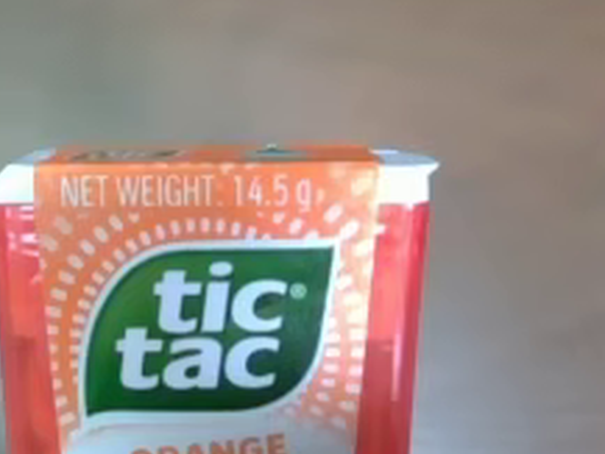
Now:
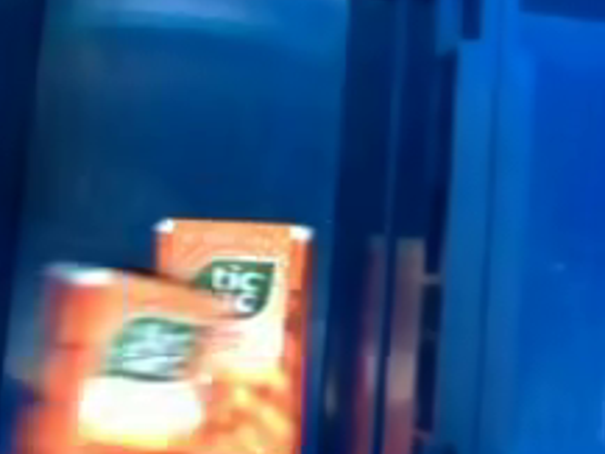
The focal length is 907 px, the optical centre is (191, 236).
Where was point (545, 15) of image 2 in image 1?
out of view
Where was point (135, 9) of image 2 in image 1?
out of view
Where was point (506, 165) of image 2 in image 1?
out of view
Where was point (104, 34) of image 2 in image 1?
out of view
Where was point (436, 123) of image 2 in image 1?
out of view
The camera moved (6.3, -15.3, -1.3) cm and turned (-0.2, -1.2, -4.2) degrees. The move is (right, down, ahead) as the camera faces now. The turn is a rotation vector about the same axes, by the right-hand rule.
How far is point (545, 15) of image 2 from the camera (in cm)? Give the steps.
Match in image 1: out of view, so can't triangulate
Depth ~ 23.9 cm
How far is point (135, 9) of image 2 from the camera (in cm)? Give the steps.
Match in image 1: out of view, so can't triangulate
Depth ~ 23.3 cm
